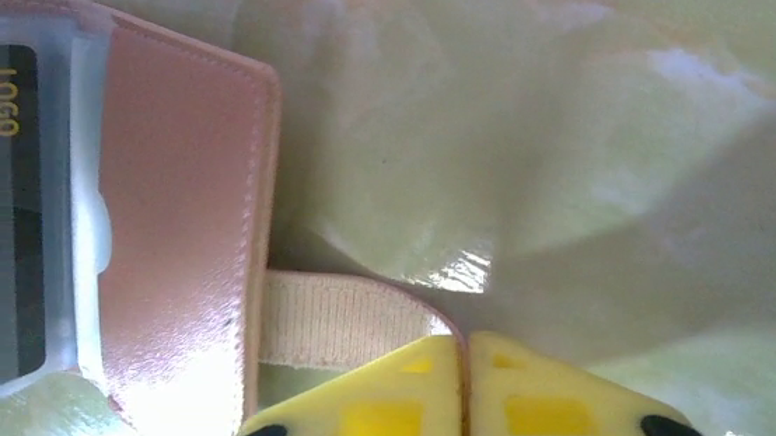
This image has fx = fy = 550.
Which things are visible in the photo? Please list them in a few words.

Pink wallet-like case with a strap, clear sleeve, dark card, yellow gripper fingers

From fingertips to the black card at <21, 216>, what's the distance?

about 0.104 m

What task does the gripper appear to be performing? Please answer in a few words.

Gripping the strap of a pink wallet or card holder

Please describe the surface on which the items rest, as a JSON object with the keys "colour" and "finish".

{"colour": "mottled pale green and cream", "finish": "glossy"}

